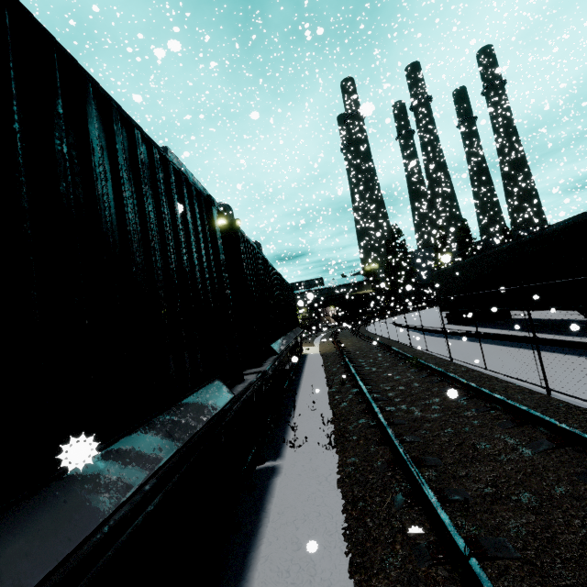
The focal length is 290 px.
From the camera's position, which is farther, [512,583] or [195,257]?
[195,257]

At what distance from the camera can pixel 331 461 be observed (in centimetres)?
448

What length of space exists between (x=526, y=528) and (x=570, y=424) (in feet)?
8.22

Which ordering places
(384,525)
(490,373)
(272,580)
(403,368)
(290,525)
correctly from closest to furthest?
(272,580), (384,525), (290,525), (490,373), (403,368)

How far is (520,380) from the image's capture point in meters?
6.49

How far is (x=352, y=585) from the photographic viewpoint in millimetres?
2439

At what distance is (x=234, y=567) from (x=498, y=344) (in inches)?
546

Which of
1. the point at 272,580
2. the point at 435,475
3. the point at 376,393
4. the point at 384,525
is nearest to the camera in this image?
the point at 272,580

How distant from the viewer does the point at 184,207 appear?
10.8 feet

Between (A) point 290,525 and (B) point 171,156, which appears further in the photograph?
(B) point 171,156

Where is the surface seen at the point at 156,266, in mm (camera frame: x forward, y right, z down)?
(2443, -1142, -225)

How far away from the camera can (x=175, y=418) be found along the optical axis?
84.2 inches

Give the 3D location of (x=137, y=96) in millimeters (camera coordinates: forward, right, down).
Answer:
(5363, -2858, -3595)

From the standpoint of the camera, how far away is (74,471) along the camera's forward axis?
132cm

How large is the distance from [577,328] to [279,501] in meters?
7.84

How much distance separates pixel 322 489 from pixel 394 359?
8164 mm

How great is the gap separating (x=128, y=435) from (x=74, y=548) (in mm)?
624

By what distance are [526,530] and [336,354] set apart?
1243 cm

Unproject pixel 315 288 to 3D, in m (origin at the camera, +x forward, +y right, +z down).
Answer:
(64.31, 4.72, -1.11)

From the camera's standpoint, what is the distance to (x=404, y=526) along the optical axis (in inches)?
113

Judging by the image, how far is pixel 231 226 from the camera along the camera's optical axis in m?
5.43

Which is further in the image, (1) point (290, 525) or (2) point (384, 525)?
(1) point (290, 525)

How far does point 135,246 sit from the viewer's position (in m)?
2.20
